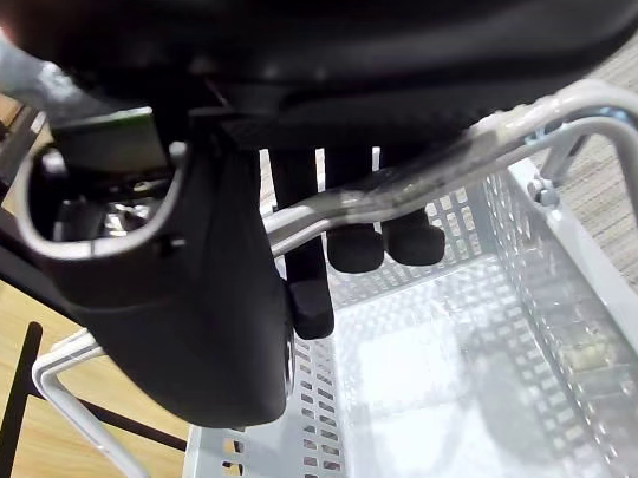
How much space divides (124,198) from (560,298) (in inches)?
8.29

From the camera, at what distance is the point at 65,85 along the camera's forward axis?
0.171 ft

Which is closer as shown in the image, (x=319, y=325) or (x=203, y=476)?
(x=319, y=325)

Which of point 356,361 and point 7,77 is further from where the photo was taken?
point 356,361

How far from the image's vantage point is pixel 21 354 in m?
0.366

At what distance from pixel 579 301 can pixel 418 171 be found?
0.456ft

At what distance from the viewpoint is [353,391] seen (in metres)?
0.367

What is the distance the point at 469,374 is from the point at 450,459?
7.0cm

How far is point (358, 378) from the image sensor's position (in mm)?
370

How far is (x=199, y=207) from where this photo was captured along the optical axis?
57 millimetres

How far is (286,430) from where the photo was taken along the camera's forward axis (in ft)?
0.942

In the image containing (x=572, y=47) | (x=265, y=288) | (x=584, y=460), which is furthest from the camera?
(x=584, y=460)

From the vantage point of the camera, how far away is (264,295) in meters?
0.082

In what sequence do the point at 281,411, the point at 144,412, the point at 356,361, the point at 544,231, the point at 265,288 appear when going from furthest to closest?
1. the point at 144,412
2. the point at 356,361
3. the point at 544,231
4. the point at 281,411
5. the point at 265,288

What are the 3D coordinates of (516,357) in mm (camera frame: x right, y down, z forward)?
(166, 99, 308)

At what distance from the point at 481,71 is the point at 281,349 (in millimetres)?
77

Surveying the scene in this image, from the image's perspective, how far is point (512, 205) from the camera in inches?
8.36

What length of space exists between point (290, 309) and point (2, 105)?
2.156 feet

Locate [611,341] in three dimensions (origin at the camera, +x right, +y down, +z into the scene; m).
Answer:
(0.118, 0.041, 0.148)

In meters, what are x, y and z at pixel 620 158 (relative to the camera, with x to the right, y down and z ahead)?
(0.067, -0.018, 0.081)

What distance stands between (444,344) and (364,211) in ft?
0.981

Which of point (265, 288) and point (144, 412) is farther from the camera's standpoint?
point (144, 412)

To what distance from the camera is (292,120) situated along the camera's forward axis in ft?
0.197
